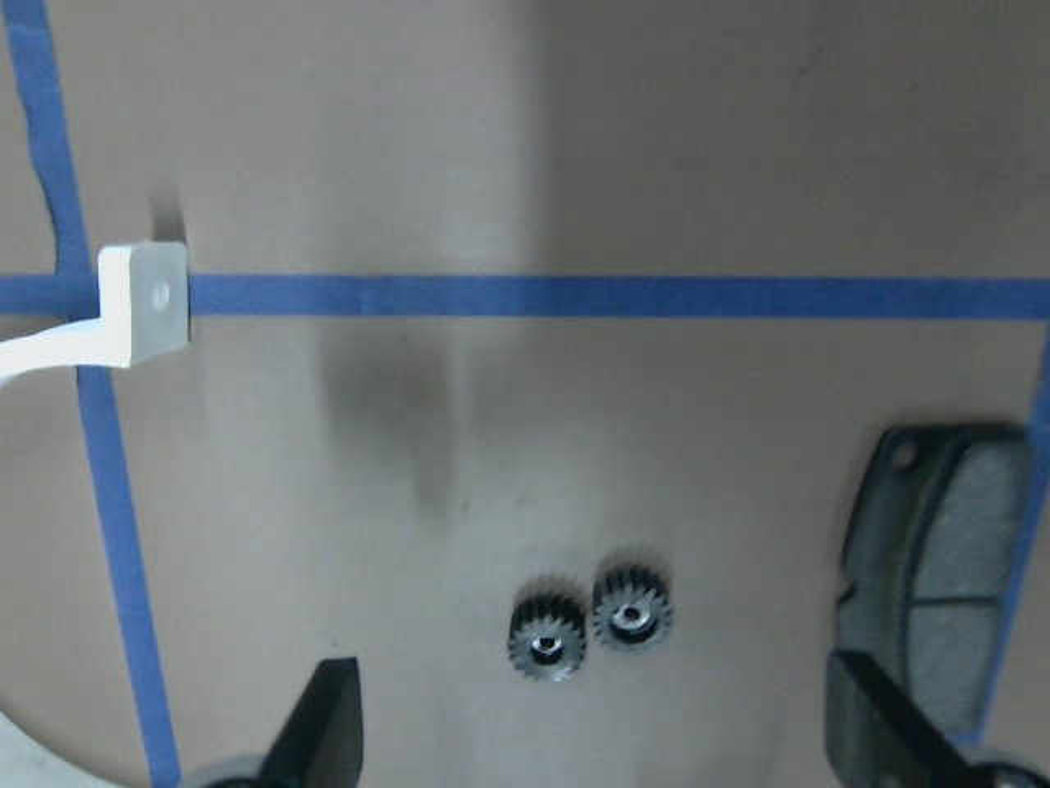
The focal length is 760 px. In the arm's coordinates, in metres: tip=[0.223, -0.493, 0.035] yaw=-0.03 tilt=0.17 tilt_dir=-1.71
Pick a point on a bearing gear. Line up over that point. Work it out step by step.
Bearing gear: at (545, 644)
Where the gripper would land: (578, 556)
Gap right in the image ≈ -0.009 m
Gap up in the image ≈ -0.025 m
Image right, in the arm's axes = (cos(yaw), sin(yaw)) = (cos(-0.03), sin(-0.03)) = (1.000, -0.030)
Image up, in the arm's axes = (-sin(yaw), cos(yaw)) = (0.030, 1.000)
Move = gap right · image right + gap up · image up = -0.009 · (1.000, -0.030) + (-0.025) · (0.030, 1.000) = (-0.010, -0.025) m
Target = tip + move = (0.223, -0.493) + (-0.010, -0.025) = (0.213, -0.518) m
Length of the move = √((-0.010)² + (-0.025)²) = 0.027 m
Lined up before the move (within 0.02 m)? 0.027 ≥ 0.02, so no
